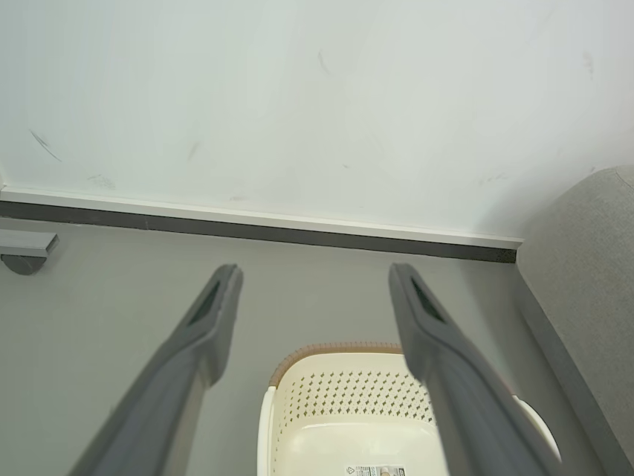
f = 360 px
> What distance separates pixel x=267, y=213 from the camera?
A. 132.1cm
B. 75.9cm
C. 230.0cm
B
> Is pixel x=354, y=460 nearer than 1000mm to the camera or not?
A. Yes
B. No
A
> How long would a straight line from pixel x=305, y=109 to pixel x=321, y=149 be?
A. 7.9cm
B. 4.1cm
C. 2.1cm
A
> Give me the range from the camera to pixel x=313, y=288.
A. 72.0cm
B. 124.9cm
A
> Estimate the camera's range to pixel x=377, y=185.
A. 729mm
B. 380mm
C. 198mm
A
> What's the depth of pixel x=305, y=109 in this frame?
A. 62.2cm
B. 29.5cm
A
